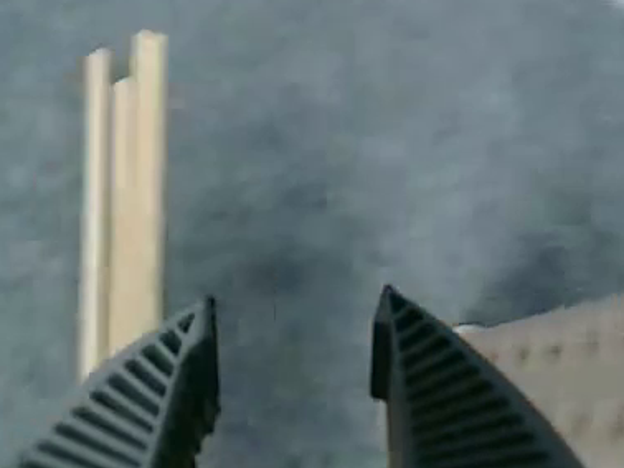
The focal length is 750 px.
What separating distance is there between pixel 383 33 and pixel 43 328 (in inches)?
6.67

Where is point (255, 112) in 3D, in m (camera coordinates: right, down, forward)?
(-0.021, -0.044, 0.272)

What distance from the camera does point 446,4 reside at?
312mm

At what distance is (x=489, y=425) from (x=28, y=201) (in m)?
0.193

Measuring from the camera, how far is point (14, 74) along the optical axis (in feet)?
0.830

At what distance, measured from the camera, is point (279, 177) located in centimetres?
27.0

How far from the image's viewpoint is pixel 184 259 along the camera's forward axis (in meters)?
0.256

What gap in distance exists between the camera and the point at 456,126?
297 mm

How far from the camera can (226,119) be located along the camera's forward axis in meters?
0.268

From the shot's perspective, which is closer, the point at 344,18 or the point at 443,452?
the point at 443,452

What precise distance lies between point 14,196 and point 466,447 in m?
0.196

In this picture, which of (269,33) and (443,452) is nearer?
(443,452)

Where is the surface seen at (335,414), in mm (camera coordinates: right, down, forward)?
(8, 59, 254)

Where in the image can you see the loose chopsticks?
(122, 188)

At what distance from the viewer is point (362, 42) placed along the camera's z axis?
0.293m

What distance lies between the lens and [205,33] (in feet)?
0.899

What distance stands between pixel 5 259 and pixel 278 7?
137 mm

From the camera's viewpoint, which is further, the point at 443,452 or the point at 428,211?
the point at 428,211
